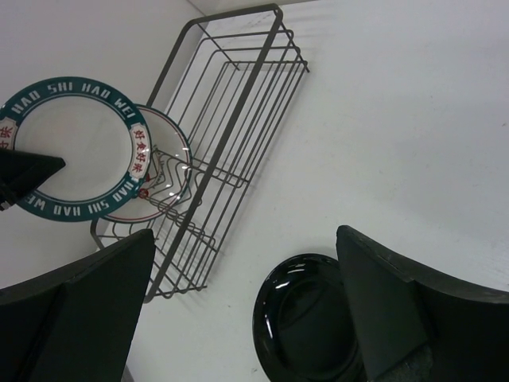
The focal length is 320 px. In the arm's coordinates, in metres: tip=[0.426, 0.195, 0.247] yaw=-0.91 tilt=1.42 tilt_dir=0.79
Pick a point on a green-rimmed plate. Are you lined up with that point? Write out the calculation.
Green-rimmed plate: pixel (78, 119)
Going straight down, the gripper lands at: (394, 297)
Error right in the picture ≈ -0.288 m
Error up in the picture ≈ 0.229 m
Picture right, in the arm's axes = (cos(yaw), sin(yaw)) = (cos(-0.91), sin(-0.91)) = (0.614, -0.790)
Picture up, in the arm's axes = (-sin(yaw), cos(yaw)) = (0.790, 0.614)
Move = error right × picture right + error up × picture up = -0.288 × (0.614, -0.790) + 0.229 × (0.790, 0.614) = (0.004, 0.368) m
Target = tip + move = (0.426, 0.195) + (0.004, 0.368) = (0.430, 0.563) m
Length of the move = √(0.004² + 0.368²) = 0.368 m
Lined up (within 0.02 m)? 0.368 ≥ 0.02, so no
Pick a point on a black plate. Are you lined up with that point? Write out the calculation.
Black plate: pixel (305, 338)
Going straight down, the gripper lands at: (394, 297)
Error right in the picture ≈ -0.100 m
Error up in the picture ≈ -0.031 m
Picture right, in the arm's axes = (cos(yaw), sin(yaw)) = (cos(-0.91), sin(-0.91)) = (0.614, -0.790)
Picture up, in the arm's axes = (-sin(yaw), cos(yaw)) = (0.790, 0.614)
Move = error right × picture right + error up × picture up = -0.100 × (0.614, -0.790) + (-0.031) × (0.790, 0.614) = (-0.086, 0.060) m
Target = tip + move = (0.426, 0.195) + (-0.086, 0.060) = (0.340, 0.255) m
Length of the move = √((-0.086)² + 0.060²) = 0.105 m
Lined up (within 0.02 m)? 0.105 ≥ 0.02, so no
